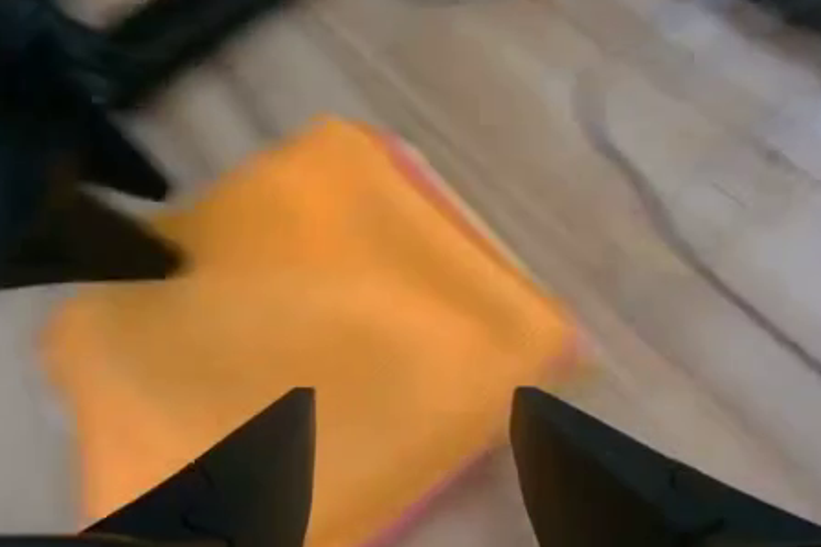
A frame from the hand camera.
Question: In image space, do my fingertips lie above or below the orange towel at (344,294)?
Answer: Below

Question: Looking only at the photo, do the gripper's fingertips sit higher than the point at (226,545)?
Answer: Yes

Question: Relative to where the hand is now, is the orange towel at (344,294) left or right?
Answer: Left

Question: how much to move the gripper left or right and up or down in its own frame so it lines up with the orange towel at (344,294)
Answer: Left: 2.0 cm / down: 2.1 cm

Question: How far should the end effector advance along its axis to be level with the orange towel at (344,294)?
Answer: 12.3 cm

